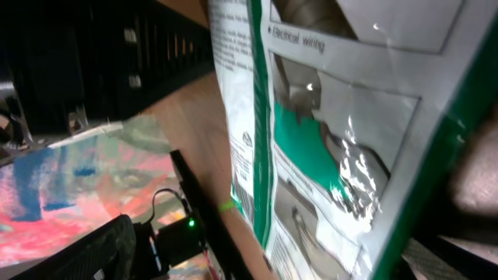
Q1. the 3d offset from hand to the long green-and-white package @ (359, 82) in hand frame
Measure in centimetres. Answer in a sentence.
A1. The hand-frame displacement from the fingertips to the long green-and-white package @ (359, 82) is 3.6 cm right, 5.4 cm up and 0.8 cm forward.

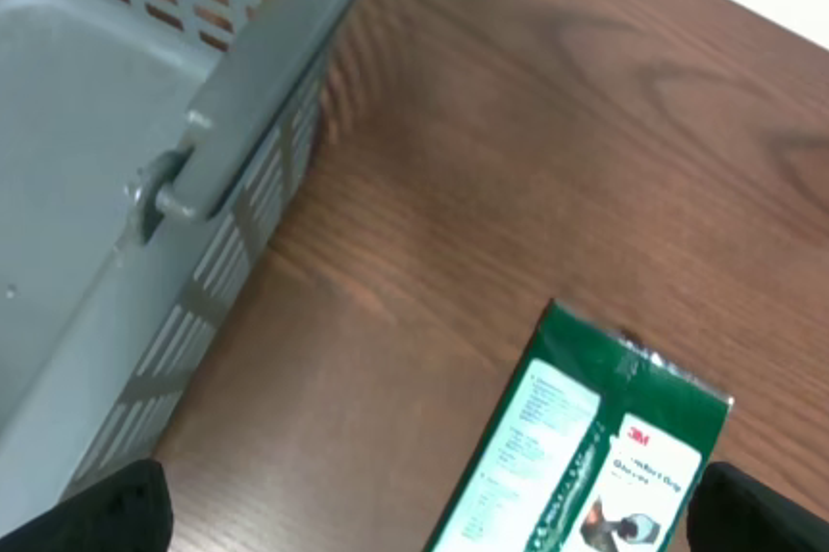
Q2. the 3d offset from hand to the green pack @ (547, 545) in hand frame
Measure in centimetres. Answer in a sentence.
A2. The hand-frame displacement from the fingertips to the green pack @ (547, 545) is 7.5 cm right, 24.5 cm down and 20.0 cm forward.

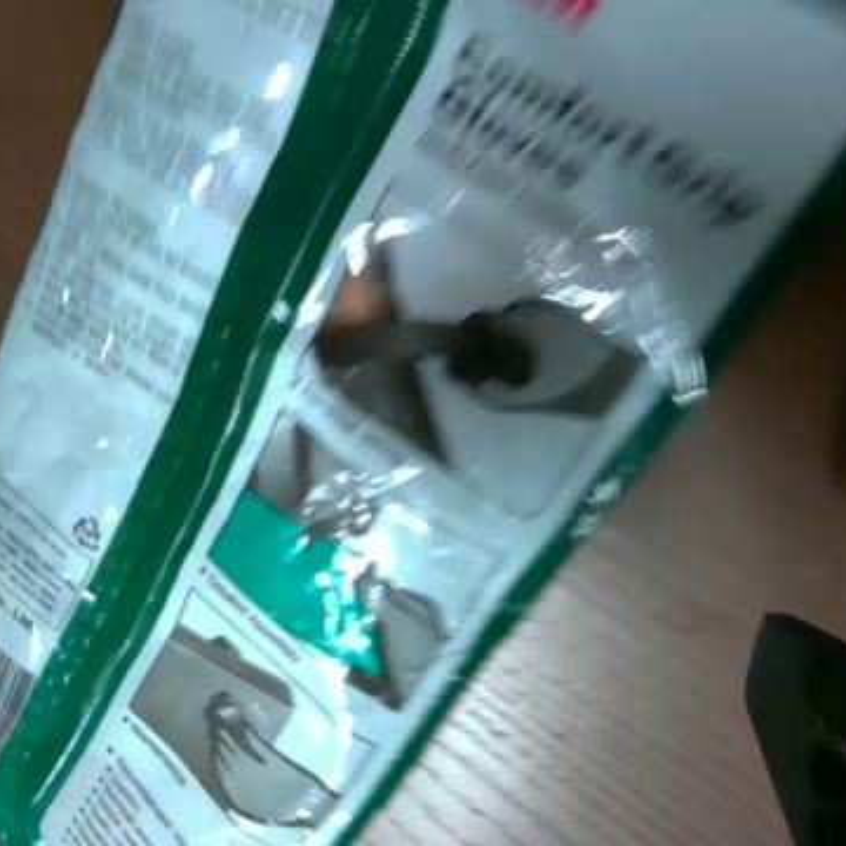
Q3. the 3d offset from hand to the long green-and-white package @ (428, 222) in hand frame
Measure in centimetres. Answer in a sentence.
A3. The hand-frame displacement from the fingertips to the long green-and-white package @ (428, 222) is 1.4 cm right, 4.8 cm up and 5.9 cm forward.

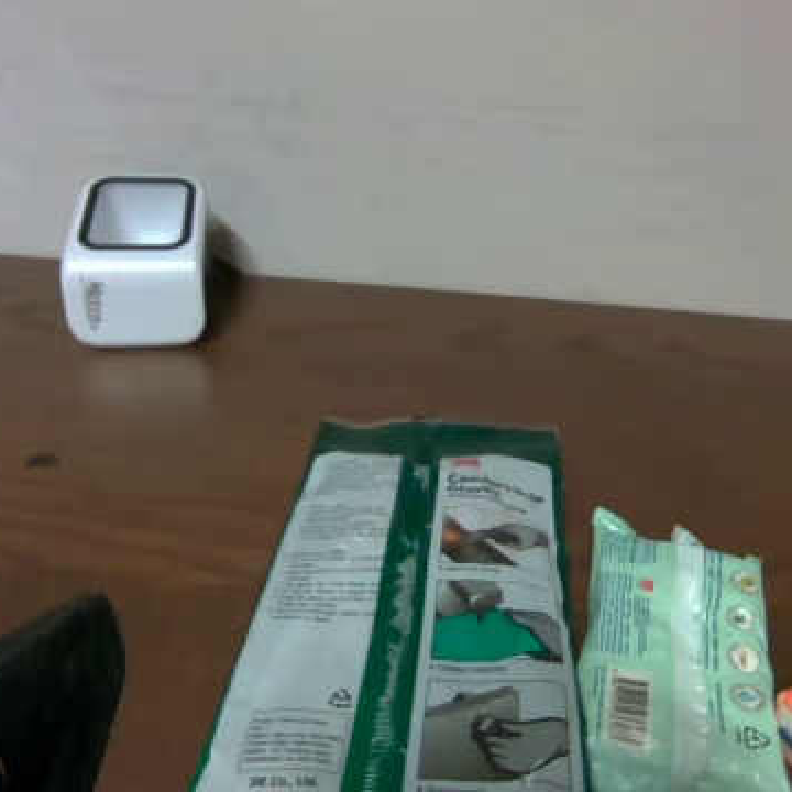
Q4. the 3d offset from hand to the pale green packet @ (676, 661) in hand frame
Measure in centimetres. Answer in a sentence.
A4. The hand-frame displacement from the fingertips to the pale green packet @ (676, 661) is 8.0 cm right, 14.1 cm down and 14.0 cm forward.

